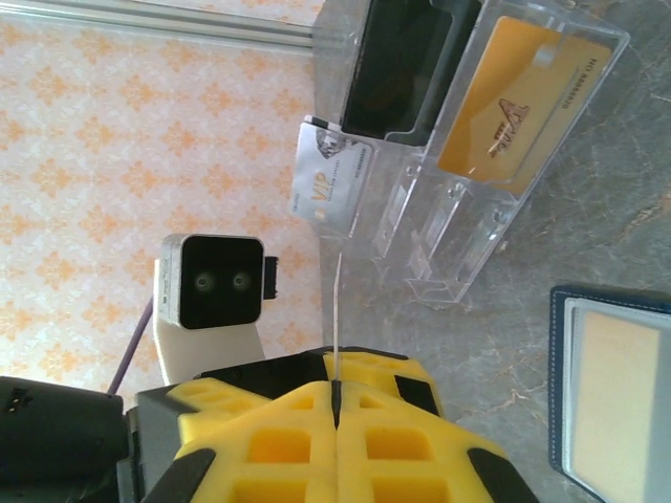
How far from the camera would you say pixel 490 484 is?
5.4cm

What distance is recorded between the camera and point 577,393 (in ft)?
0.68

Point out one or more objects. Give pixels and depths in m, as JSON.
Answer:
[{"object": "tan card", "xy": [619, 388], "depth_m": 0.185}]

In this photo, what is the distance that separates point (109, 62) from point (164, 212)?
9.91 inches

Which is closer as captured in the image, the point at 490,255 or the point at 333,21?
the point at 490,255

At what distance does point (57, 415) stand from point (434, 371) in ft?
0.89

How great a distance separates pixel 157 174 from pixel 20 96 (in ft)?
0.72

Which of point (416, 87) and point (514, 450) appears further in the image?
point (514, 450)

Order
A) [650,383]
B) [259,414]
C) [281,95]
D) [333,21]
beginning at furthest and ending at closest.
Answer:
[281,95]
[333,21]
[650,383]
[259,414]

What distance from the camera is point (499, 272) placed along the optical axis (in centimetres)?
27.2

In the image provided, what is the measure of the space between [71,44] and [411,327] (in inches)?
26.34

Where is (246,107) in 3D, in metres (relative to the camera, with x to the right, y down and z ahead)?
(-0.163, -0.247, 0.718)

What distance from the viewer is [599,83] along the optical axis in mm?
198

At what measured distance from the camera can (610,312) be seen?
189mm

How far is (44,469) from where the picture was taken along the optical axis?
7.11 inches

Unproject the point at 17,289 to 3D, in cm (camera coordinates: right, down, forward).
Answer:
(-48.1, 6.2, 60.6)

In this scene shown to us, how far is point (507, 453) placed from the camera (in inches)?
10.61

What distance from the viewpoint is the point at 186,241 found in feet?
0.57
